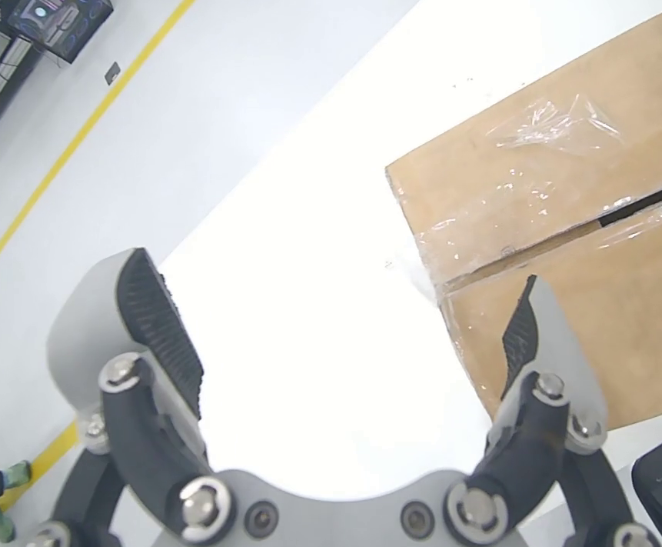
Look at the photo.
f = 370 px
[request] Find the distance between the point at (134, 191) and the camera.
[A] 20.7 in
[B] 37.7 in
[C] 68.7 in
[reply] C
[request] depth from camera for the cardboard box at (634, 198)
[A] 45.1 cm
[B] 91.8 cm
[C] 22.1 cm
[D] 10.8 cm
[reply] C
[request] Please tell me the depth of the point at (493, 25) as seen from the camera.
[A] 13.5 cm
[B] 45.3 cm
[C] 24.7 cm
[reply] B
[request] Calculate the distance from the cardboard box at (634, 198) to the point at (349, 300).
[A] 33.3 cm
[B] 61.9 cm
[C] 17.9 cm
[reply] A
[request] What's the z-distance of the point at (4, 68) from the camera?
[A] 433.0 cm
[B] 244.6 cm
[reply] B
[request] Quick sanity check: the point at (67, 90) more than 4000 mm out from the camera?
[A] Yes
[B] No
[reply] B
